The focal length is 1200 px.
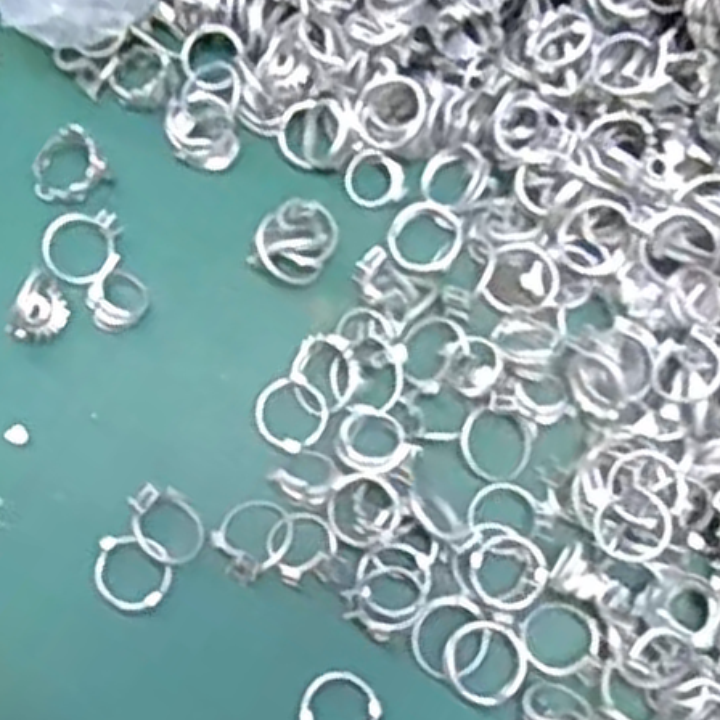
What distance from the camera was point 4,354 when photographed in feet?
1.11

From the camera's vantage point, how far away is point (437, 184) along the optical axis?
38.3cm

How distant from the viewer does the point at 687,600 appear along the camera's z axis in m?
0.33

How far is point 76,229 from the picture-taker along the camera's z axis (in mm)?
353

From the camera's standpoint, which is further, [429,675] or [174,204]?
[174,204]

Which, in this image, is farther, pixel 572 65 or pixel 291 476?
pixel 572 65

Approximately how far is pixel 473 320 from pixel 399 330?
0.03 metres

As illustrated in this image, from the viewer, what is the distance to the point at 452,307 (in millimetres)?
355

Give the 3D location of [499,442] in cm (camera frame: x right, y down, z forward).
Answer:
(4.0, 2.4, 34.6)

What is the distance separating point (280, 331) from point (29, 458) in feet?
0.27

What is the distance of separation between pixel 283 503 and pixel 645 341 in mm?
114

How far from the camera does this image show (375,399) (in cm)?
34.5

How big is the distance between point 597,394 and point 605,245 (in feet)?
0.16

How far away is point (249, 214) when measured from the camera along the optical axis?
368 mm

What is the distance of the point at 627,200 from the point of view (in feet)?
1.16

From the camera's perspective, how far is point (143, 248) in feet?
1.18

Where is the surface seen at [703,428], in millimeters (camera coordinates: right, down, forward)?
(96, 19, 342)

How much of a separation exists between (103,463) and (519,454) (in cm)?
11.9

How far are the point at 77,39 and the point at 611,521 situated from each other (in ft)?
0.69

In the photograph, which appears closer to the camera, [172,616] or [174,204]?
[172,616]

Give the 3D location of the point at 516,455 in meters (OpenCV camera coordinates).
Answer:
(0.045, 0.027, 0.346)
